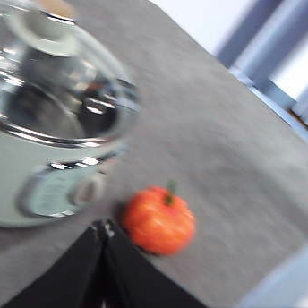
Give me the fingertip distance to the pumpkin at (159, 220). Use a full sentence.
Measured from the fingertips, the pumpkin at (159, 220) is 33.6 centimetres away.

